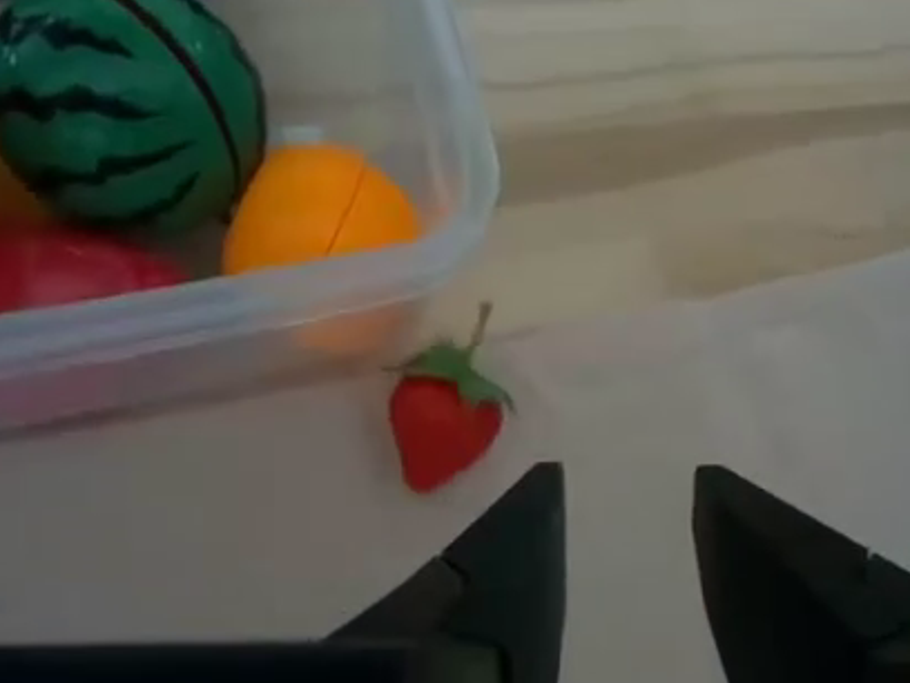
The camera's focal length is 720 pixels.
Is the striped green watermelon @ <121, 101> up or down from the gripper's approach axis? up
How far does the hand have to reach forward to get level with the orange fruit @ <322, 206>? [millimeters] 88 millimeters
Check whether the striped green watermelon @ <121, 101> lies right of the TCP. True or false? false
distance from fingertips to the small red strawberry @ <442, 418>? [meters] 0.105 meters
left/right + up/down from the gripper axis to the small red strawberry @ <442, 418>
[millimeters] left: 45 millimeters, down: 25 millimeters
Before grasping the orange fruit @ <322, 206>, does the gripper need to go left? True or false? true
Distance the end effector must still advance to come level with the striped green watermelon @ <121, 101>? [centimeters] 6.7 centimeters
